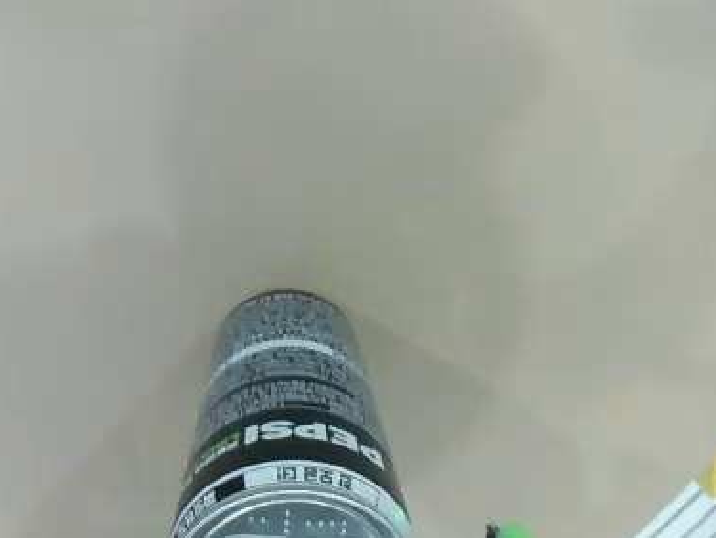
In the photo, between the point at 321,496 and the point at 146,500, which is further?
the point at 146,500

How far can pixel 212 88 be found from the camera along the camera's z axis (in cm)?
23.9

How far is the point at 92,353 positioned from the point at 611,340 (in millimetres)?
220

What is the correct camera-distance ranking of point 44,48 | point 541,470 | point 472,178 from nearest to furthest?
point 44,48 < point 472,178 < point 541,470

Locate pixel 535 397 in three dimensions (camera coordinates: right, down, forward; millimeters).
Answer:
(79, 55, 293)

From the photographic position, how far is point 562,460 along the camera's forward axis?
305 mm

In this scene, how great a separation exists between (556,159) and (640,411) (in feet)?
0.418

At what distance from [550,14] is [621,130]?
54 mm

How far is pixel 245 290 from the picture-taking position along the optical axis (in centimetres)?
26.1

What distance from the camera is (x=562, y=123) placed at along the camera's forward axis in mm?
259

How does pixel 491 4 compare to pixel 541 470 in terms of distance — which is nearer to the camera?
pixel 491 4

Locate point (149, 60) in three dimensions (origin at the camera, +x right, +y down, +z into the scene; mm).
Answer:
(-72, -77, 233)

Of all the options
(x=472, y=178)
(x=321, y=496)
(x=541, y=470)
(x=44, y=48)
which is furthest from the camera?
(x=541, y=470)

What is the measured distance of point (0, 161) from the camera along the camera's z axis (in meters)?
0.234

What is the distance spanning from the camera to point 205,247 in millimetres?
255

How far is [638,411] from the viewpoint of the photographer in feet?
0.994

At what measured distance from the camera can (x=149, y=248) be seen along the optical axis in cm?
25.2

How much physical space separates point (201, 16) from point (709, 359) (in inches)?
10.47

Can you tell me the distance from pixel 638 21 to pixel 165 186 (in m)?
0.195

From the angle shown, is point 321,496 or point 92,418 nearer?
point 321,496

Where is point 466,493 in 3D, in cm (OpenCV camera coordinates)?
(5.2, 10.2, 30.3)

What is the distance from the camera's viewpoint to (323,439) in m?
0.148

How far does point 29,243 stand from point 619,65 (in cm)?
24.0
